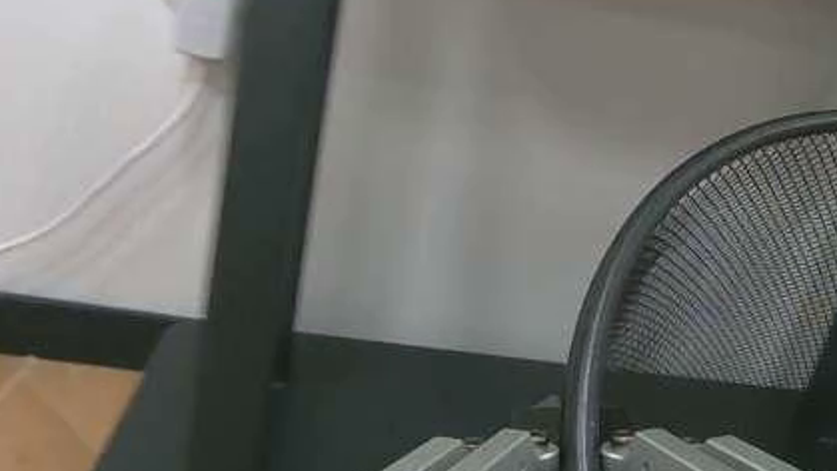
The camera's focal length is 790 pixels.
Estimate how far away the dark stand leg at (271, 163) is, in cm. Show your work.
Real size ≈ 4.2 cm
Opposite edges: (227, 157), (312, 169)
Size in pixels = √((312 − 227)² + (169 − 157)²) = 86 px
Depth = focal length × real size ÷ size in pixels = 790 × 4.2 ÷ 86 = 38.6 cm
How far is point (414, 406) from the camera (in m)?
0.64
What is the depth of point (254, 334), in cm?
41.4
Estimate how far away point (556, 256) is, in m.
0.77
